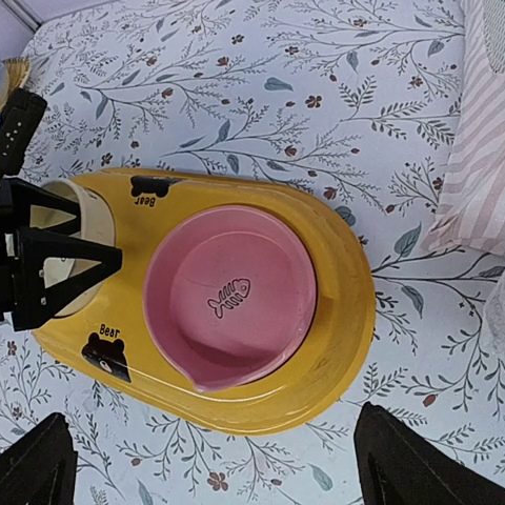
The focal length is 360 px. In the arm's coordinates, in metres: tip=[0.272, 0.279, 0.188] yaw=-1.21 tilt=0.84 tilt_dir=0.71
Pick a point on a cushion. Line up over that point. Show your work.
Cushion: pixel (493, 197)
Where the gripper would land: (293, 394)
Gap right in the image ≈ 0.142 m
Gap up in the image ≈ 0.100 m
Image right, in the arm's axes = (cos(yaw), sin(yaw)) = (cos(-1.21), sin(-1.21)) = (0.353, -0.936)
Image up, in the arm's axes = (-sin(yaw), cos(yaw)) = (0.936, 0.353)
Move = gap right * image right + gap up * image up = 0.142 * (0.353, -0.936) + 0.100 * (0.936, 0.353) = (0.144, -0.098) m
Goal = tip + move = (0.272, 0.279) + (0.144, -0.098) = (0.416, 0.181) m
Length of the move = sqrt(0.144^2 + (-0.098)^2) = 0.174 m
Already lined up (within 0.02 m)? 0.174 >= 0.02, so no
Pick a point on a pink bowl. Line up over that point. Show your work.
Pink bowl: pixel (231, 283)
Where the gripper would land: (293, 394)
Gap right in the image ≈ -0.045 m
Gap up in the image ≈ 0.085 m
Image right, in the arm's axes = (cos(yaw), sin(yaw)) = (cos(-1.21), sin(-1.21)) = (0.353, -0.936)
Image up, in the arm's axes = (-sin(yaw), cos(yaw)) = (0.936, 0.353)
Move = gap right * image right + gap up * image up = -0.045 * (0.353, -0.936) + 0.085 * (0.936, 0.353) = (0.064, 0.072) m
Goal = tip + move = (0.272, 0.279) + (0.064, 0.072) = (0.336, 0.351) m
Length of the move = sqrt(0.064^2 + 0.072^2) = 0.096 m
Already lined up (within 0.02 m)? 0.096 >= 0.02, so no
